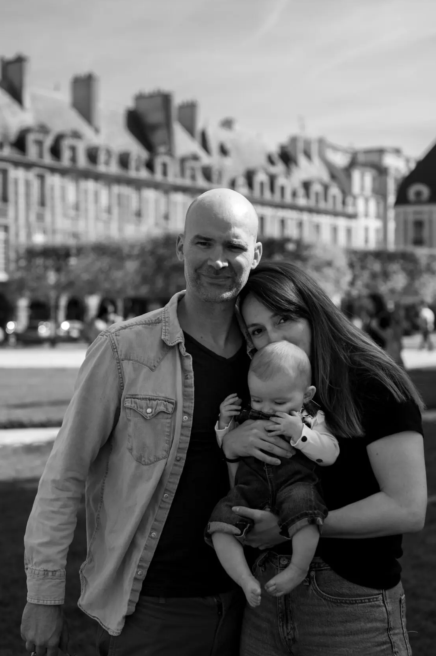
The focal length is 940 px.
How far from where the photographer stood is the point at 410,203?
71.9 metres

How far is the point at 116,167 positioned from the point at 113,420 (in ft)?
194

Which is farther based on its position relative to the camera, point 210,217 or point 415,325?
point 415,325

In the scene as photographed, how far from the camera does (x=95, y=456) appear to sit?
9.10 ft

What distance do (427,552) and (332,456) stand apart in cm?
413

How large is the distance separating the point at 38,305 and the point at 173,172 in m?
15.8

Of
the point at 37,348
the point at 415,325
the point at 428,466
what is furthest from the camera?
the point at 415,325

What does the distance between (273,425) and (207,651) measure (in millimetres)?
749

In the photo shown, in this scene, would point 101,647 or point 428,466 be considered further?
point 428,466

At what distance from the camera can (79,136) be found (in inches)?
2304

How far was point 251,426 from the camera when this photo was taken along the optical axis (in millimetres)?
2569

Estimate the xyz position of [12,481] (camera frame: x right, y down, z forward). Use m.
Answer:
(-1.89, 1.41, 8.72)

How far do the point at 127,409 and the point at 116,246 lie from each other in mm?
44515

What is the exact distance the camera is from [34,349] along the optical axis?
36.3 meters

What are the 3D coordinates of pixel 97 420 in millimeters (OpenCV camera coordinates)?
(-347, 267, 2738)

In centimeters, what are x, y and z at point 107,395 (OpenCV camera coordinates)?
(-32, 20, 275)

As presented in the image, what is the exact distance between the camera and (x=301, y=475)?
2543 mm

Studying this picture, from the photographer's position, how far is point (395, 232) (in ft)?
240

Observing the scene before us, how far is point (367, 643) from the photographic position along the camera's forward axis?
8.42ft

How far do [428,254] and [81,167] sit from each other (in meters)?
21.3

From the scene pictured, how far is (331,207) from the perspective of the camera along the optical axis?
7770cm

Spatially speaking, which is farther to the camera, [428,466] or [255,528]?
[428,466]

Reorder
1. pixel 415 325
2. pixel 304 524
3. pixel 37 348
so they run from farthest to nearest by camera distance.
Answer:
1. pixel 415 325
2. pixel 37 348
3. pixel 304 524
